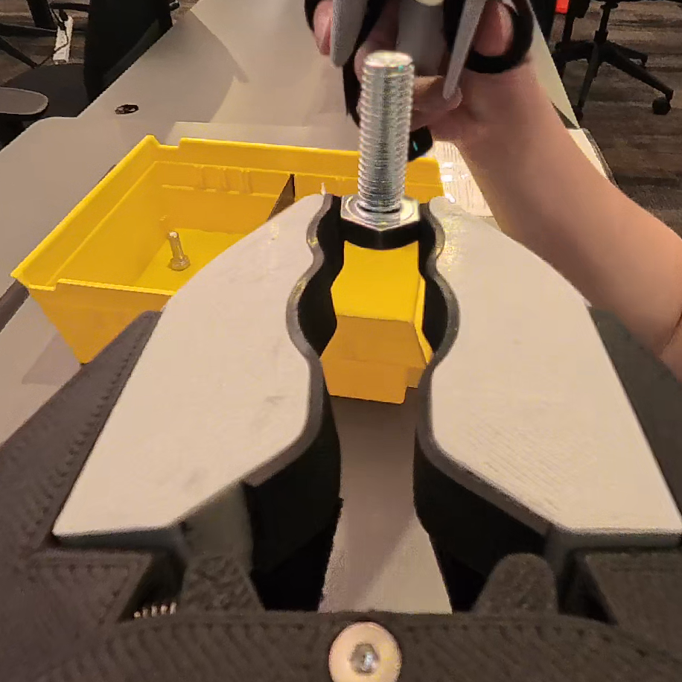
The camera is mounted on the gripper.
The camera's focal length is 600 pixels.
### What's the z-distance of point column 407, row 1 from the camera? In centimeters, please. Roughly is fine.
22

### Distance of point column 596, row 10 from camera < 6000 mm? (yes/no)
Yes.

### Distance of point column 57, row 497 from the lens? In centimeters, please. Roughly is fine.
7

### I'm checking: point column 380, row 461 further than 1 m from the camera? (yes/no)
No.

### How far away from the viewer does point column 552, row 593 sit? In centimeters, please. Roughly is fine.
6

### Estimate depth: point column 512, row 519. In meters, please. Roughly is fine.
0.07

